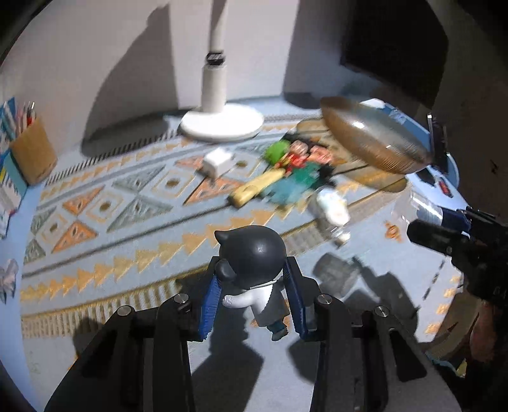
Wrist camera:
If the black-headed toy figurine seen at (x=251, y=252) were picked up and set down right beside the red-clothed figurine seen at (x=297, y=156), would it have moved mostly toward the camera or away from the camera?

Away from the camera.

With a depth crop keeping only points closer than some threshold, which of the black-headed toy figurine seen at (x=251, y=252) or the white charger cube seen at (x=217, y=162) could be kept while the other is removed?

The black-headed toy figurine.

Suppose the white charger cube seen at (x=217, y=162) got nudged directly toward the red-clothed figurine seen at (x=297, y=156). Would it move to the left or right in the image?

Right.

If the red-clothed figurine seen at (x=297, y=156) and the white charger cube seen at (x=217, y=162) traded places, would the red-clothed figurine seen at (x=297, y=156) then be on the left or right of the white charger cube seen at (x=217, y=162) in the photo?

Left.

